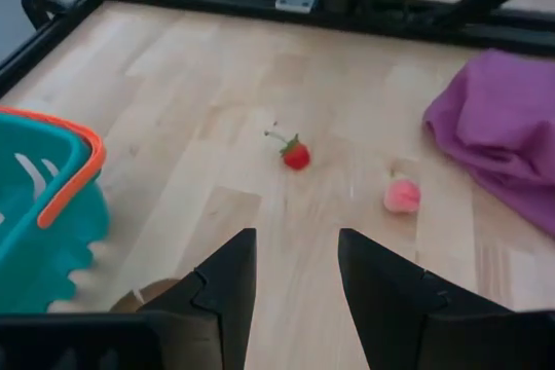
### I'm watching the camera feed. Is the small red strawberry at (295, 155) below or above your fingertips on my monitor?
Above.

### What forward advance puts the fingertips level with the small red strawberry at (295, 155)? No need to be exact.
214 millimeters.

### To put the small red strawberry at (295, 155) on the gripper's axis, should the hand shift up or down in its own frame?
Down.

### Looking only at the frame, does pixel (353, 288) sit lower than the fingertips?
Yes.

